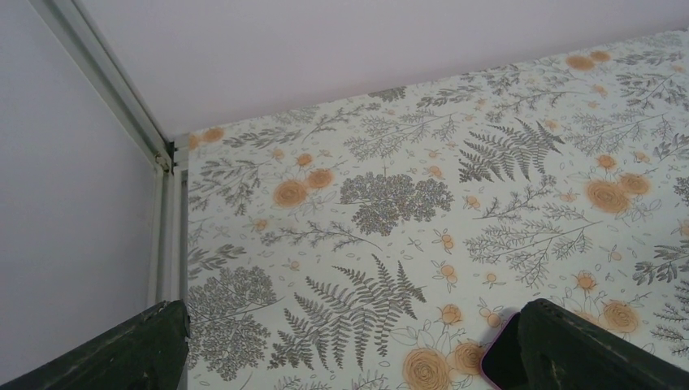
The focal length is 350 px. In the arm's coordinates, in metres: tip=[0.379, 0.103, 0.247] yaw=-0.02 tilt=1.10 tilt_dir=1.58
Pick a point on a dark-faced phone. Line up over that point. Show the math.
Dark-faced phone: at (500, 363)
Going straight down, the gripper lands: below the image
Offset right in the image ≈ 0.111 m
Offset up in the image ≈ 0.037 m
Image right, in the arm's axes = (cos(yaw), sin(yaw)) = (cos(-0.02), sin(-0.02)) = (1.000, -0.020)
Image up, in the arm's axes = (-sin(yaw), cos(yaw)) = (0.020, 1.000)
Move = offset right × image right + offset up × image up = 0.111 × (1.000, -0.020) + 0.037 × (0.020, 1.000) = (0.112, 0.035) m
New position = tip + move = (0.379, 0.103) + (0.112, 0.035) = (0.491, 0.138) m
Length of the move = √(0.112² + 0.035²) = 0.117 m
Already lined up (within 0.02 m)? 0.117 ≥ 0.02, so no
